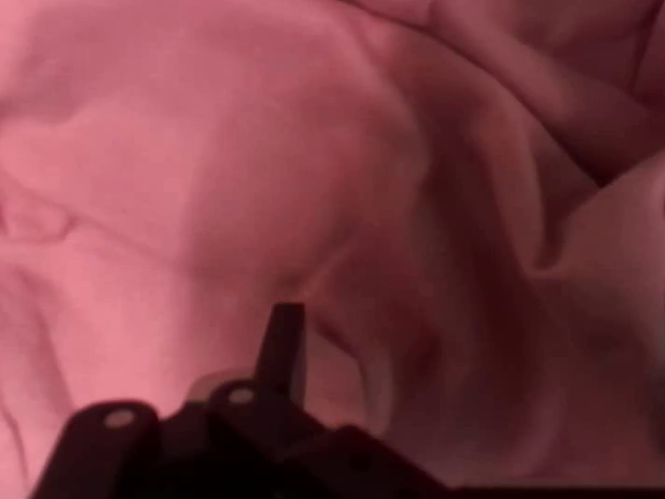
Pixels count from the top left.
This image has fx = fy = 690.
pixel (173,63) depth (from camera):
6 in
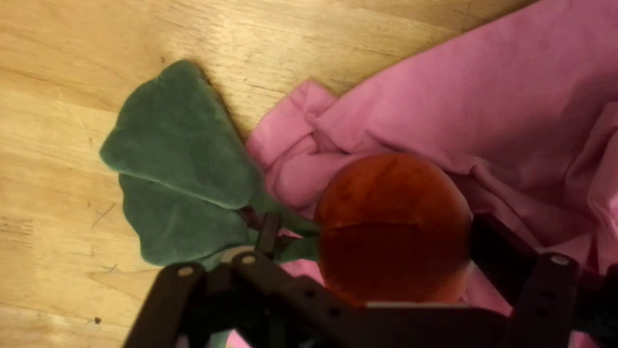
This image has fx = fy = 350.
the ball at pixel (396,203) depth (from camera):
6 in
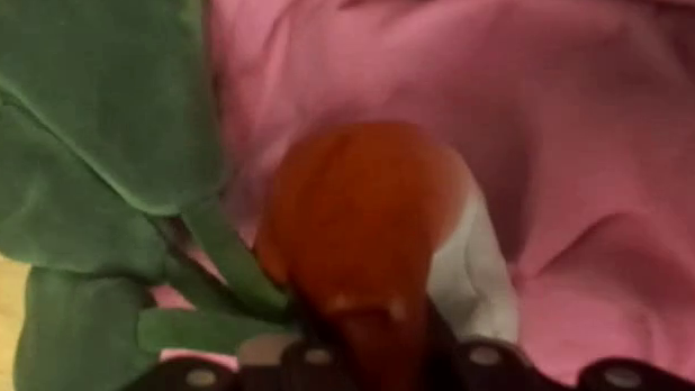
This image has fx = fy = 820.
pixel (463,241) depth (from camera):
6 in
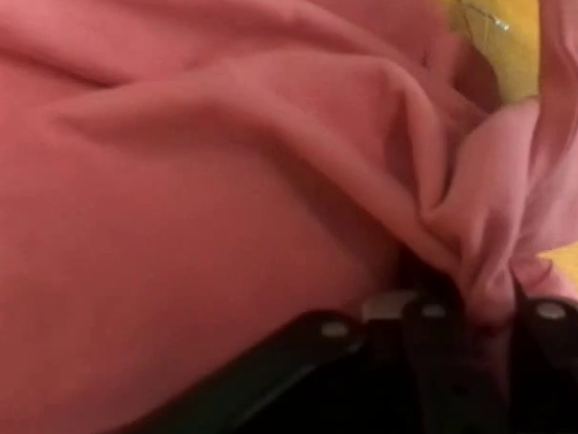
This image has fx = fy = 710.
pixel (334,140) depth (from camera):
7 in
